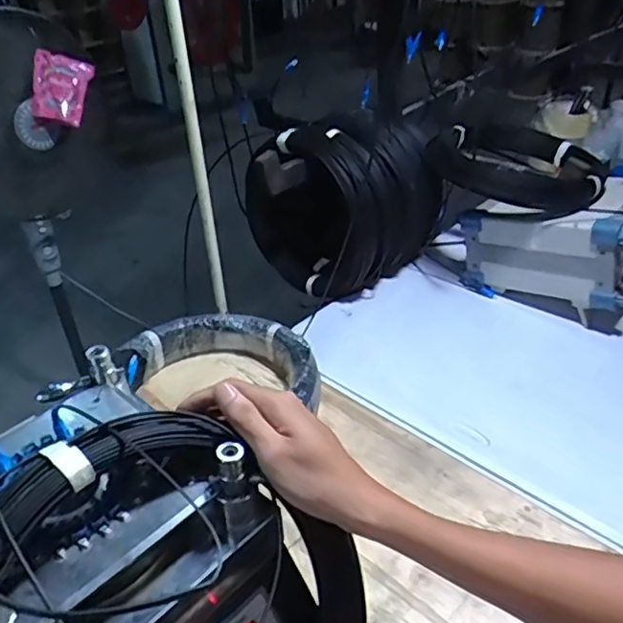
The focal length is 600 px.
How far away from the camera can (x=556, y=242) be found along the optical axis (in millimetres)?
1020

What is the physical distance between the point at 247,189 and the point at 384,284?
337 mm

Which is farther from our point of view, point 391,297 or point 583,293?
point 391,297

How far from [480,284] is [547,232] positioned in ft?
0.558

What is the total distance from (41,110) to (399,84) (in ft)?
2.475

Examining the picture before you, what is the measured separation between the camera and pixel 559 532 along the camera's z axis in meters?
0.690

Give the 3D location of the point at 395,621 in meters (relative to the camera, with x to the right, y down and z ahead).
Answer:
(0.086, 0.317, 0.609)

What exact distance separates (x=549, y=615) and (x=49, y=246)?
59.92 inches

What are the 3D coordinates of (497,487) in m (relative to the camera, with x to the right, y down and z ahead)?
(0.231, 0.218, 0.744)

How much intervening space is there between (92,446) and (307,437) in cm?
14.1

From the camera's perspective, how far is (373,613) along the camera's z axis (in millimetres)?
622

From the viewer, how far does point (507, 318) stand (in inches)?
44.09

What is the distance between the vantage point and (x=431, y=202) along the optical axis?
1.158 meters

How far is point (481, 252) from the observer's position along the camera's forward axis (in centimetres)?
113.4

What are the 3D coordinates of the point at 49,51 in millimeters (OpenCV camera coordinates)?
(-537, -533, 1235)

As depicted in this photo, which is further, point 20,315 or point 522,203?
point 20,315

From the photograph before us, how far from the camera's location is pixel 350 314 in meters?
1.113

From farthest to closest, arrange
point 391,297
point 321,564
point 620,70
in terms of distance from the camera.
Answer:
point 620,70
point 391,297
point 321,564

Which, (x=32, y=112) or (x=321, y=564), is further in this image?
(x=32, y=112)

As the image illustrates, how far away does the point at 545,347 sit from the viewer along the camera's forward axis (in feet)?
3.553

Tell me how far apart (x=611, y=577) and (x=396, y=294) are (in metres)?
0.826

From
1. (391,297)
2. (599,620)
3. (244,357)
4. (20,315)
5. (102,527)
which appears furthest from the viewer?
(20,315)

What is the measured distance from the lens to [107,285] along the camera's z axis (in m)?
2.417
